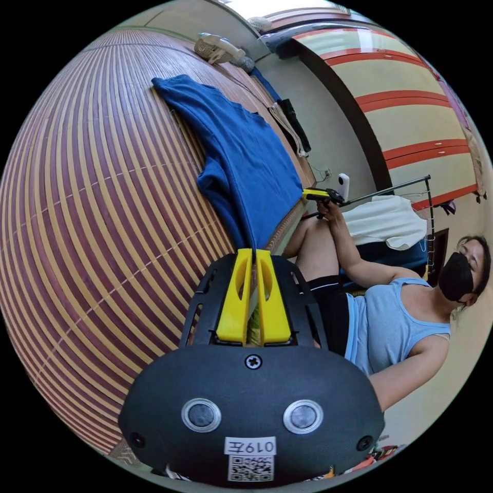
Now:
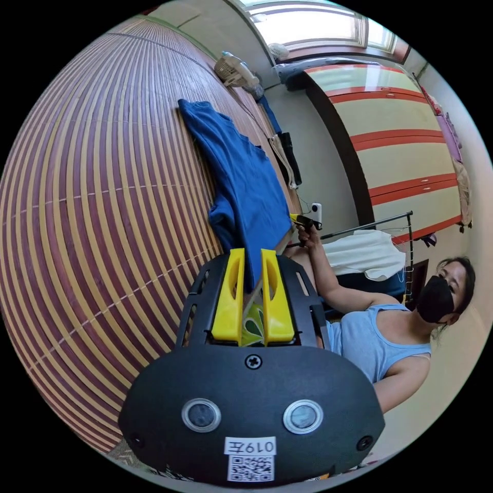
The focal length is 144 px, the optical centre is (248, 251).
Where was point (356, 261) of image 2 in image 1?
[376, 229]
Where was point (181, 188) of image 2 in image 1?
[164, 166]
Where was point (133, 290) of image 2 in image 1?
[121, 282]
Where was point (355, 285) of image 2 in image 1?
[377, 256]
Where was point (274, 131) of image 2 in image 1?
[273, 99]
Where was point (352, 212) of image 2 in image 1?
[368, 176]
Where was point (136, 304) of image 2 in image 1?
[127, 296]
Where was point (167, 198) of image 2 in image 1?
[149, 180]
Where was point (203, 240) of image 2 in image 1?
[197, 217]
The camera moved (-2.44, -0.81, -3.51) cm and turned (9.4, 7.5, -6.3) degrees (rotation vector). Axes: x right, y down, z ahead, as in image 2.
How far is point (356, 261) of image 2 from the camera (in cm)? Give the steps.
In image 1: (376, 229)
Lens distortion: too large to triangulate
Depth ≈ 129.0 cm
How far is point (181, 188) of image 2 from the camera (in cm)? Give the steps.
In image 1: (164, 166)
Lens distortion: too large to triangulate
Depth ≈ 20.8 cm
